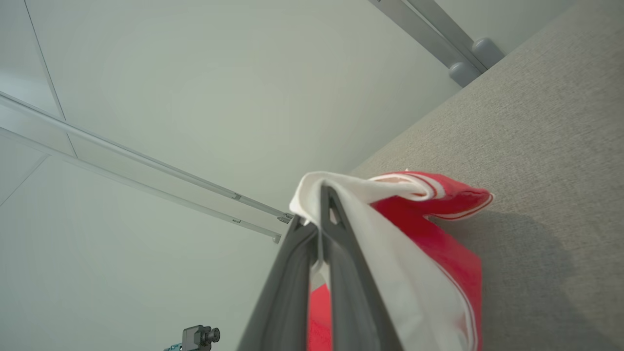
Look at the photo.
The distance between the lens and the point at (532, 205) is 0.178 m.
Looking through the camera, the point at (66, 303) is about 0.804 m away.
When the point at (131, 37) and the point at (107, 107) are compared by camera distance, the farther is the point at (107, 107).
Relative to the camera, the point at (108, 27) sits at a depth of 0.569 m.
